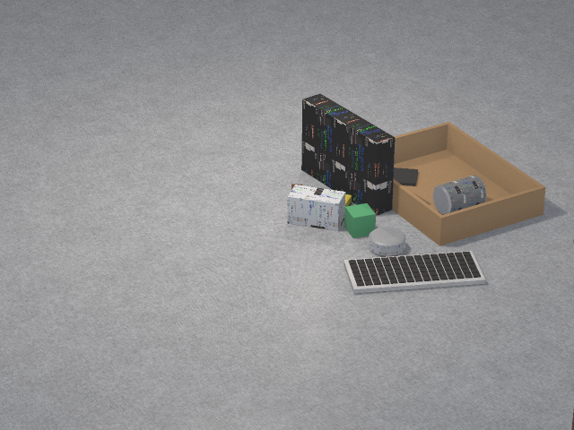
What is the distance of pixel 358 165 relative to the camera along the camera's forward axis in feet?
15.496

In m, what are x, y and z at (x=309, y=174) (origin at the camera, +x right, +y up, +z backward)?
(0.056, 0.101, -4.908)

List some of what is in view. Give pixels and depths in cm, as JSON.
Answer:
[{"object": "can", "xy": [387, 241], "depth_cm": 455.8}, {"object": "box", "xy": [347, 153], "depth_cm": 474.6}]

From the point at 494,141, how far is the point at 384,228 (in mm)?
605

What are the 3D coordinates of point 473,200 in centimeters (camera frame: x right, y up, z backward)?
(44.5, 3.5, -472.3)

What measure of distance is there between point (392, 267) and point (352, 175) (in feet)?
1.127

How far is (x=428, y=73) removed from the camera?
214.01 inches

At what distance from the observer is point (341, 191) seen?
4686 mm

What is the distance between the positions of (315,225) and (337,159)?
20.2 cm

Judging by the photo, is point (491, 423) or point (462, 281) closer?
point (491, 423)

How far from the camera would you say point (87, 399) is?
405.3 cm

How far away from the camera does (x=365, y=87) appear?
17.563 ft

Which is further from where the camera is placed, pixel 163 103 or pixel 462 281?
pixel 163 103

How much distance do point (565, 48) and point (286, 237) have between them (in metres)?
1.333

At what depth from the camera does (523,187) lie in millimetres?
4774

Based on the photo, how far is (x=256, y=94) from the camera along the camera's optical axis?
5309 millimetres

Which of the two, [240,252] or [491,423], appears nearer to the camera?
[491,423]

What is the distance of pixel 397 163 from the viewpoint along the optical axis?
4963mm
